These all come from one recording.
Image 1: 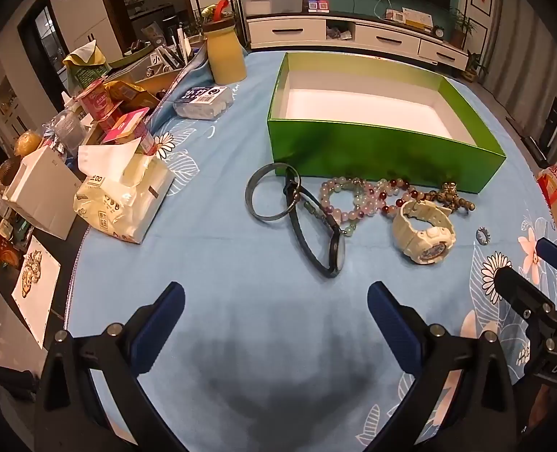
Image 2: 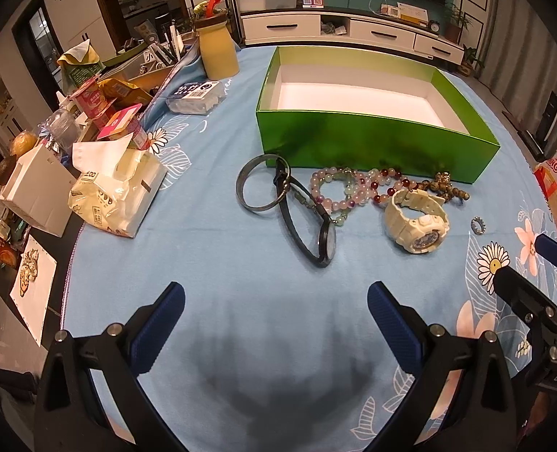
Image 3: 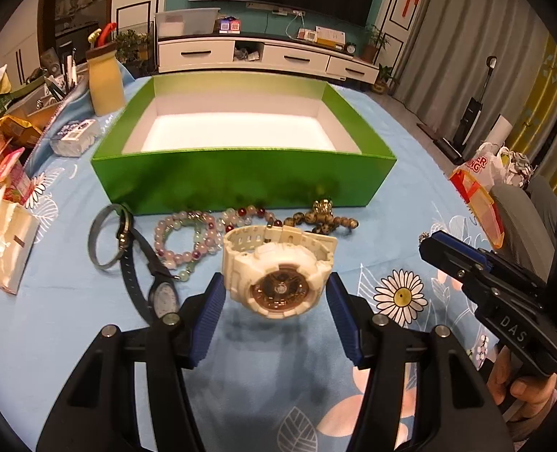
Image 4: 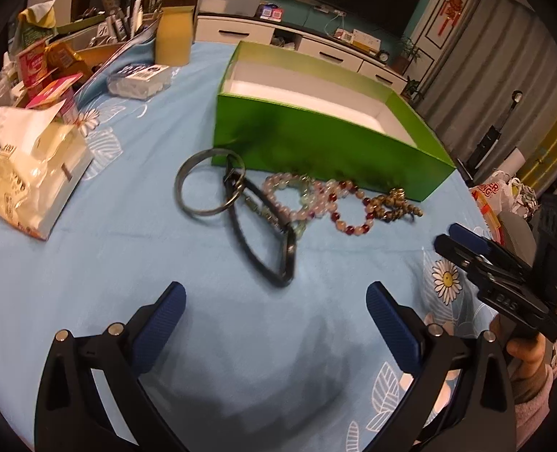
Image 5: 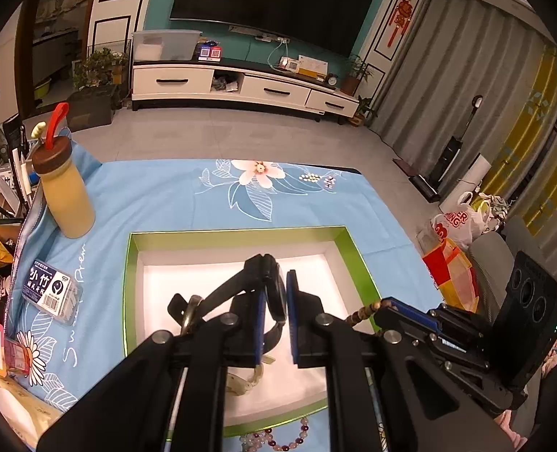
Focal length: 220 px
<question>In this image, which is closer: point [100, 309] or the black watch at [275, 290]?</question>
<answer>The black watch at [275, 290]</answer>
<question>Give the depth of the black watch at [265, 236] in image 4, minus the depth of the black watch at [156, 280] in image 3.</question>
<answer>1.5 inches</answer>
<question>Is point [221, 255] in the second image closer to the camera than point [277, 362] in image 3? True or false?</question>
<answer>False</answer>
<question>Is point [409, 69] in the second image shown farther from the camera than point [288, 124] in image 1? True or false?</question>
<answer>True</answer>
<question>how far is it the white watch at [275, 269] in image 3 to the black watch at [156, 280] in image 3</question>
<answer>3.6 inches</answer>
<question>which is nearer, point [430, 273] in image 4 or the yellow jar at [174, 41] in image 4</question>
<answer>Point [430, 273] in image 4</answer>
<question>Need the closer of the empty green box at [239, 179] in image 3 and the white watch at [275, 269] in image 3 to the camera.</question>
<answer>The white watch</answer>
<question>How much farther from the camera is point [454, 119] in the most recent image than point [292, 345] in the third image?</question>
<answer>51.0 inches</answer>
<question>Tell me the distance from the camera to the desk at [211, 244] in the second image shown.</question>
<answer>7.8 inches</answer>
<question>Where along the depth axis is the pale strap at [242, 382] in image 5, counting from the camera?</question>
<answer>6.7 inches</answer>
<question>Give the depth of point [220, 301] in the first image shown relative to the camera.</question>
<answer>6.9 inches</answer>
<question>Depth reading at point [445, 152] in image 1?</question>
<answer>6.4 inches</answer>
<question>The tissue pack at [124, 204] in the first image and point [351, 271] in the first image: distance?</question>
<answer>8.8 inches</answer>
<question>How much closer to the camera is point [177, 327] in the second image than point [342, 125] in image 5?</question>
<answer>79.1 inches</answer>
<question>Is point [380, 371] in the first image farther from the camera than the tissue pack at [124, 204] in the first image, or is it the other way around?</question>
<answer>The tissue pack at [124, 204] in the first image</answer>
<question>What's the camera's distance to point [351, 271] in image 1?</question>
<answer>7.1 inches</answer>
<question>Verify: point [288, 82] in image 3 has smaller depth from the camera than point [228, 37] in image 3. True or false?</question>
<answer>True</answer>
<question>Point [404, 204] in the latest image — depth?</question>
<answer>58.6 inches</answer>
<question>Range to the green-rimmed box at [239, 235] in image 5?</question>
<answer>9.7 inches</answer>
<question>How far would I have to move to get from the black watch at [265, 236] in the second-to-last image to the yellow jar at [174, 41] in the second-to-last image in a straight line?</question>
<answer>14.3 inches</answer>
